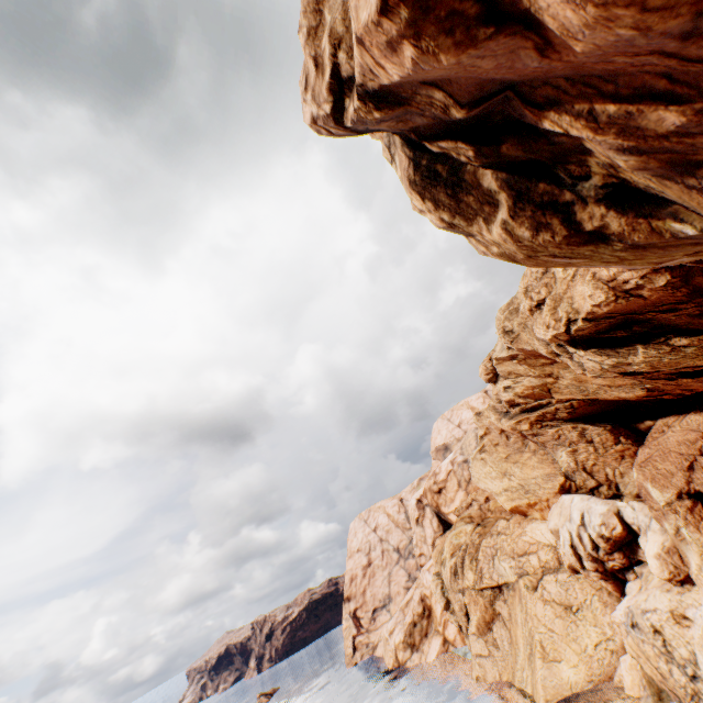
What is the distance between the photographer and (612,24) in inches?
114

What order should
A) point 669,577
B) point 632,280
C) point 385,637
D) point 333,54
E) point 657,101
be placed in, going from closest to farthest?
point 657,101 < point 333,54 < point 632,280 < point 669,577 < point 385,637

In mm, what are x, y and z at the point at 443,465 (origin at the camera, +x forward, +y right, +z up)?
(76625, 19994, -24783)

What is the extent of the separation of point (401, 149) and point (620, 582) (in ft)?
154

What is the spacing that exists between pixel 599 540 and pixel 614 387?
53.7 ft

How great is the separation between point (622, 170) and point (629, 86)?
2301 millimetres

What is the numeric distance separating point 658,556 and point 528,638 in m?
20.6

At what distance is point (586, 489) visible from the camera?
41875mm

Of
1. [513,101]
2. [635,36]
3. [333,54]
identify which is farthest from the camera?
[333,54]

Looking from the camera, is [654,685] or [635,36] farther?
[654,685]

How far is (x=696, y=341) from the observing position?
19594 mm

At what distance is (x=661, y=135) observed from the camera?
4211 millimetres

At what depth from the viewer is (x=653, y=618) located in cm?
2728

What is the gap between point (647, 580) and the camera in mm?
31672

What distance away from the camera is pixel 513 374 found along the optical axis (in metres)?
41.3

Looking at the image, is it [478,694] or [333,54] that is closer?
[333,54]

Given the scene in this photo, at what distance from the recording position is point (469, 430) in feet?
254

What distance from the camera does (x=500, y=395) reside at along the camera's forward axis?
1816 inches

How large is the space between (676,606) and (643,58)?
38834 mm

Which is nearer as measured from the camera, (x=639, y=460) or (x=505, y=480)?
(x=639, y=460)

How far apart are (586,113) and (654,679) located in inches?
1709

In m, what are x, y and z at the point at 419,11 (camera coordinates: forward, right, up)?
(3.55, 0.68, 3.43)

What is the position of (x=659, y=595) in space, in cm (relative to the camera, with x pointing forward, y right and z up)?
(2780, 2437, -1933)
